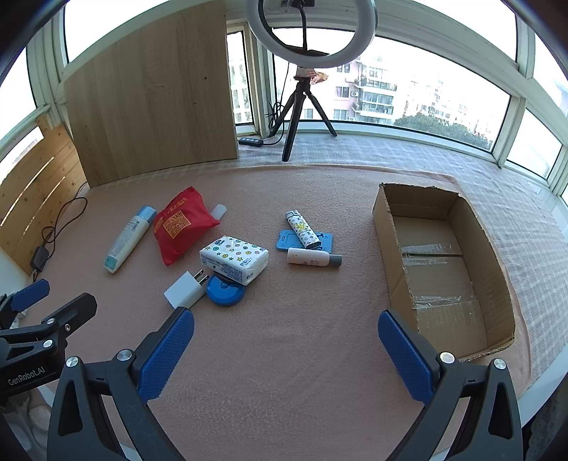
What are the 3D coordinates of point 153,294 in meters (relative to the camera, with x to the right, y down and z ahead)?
(-0.193, 0.070, 0.275)

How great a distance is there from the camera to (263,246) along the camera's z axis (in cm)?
31.7

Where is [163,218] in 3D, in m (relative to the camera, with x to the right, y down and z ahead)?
(-0.194, -0.044, 0.309)

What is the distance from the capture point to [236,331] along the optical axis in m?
0.244

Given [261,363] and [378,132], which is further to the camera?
[378,132]

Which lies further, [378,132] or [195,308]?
[378,132]

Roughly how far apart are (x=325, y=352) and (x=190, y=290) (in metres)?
0.179

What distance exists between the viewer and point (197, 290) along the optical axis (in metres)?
0.258

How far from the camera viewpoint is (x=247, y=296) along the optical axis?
27.1cm

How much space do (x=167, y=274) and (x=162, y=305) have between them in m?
0.052

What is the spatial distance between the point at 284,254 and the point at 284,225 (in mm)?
56

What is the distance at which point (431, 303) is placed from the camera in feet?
0.785

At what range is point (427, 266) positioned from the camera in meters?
0.274

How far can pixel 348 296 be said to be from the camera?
0.863 feet

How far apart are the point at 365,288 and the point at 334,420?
169mm

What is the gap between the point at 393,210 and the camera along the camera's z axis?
0.328 metres

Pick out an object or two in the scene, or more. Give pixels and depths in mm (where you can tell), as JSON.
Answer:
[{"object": "cardboard box", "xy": [497, 269]}, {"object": "flat blue card", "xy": [284, 241], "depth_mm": 315}, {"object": "small white tube", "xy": [312, 257], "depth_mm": 284}, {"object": "round blue disc", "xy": [227, 292], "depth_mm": 261}]

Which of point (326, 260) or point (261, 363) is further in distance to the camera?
point (326, 260)
